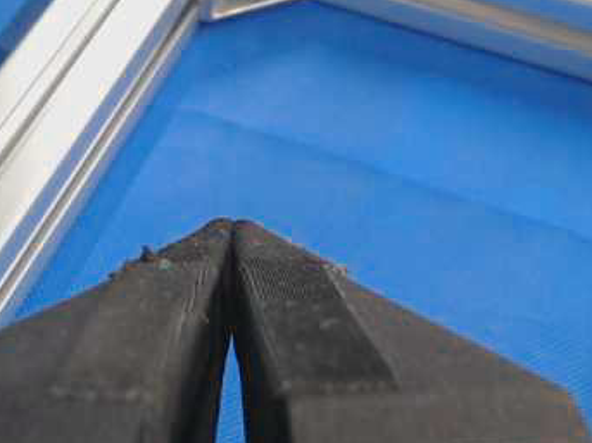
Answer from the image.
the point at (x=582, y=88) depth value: 339 millimetres
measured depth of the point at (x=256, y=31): 340 millimetres
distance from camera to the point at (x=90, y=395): 79 millimetres
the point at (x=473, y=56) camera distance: 344 millimetres
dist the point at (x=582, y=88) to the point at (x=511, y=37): 27 millimetres
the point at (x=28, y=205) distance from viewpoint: 252 millimetres
